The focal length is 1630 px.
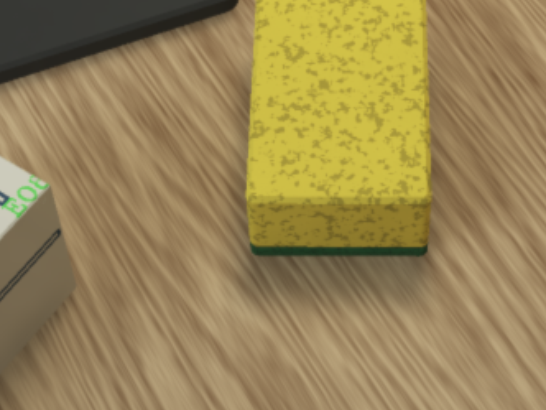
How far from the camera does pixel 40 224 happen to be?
0.598 meters

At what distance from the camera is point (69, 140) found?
69.0cm

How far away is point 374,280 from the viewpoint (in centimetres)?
64.6

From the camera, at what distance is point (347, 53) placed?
0.659 meters

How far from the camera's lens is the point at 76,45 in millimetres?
705

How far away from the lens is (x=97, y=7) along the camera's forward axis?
714 millimetres

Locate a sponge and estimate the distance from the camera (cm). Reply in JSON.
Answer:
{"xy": [339, 122], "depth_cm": 64.0}

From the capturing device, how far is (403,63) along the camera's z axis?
2.150ft

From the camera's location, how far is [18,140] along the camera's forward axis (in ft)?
2.266
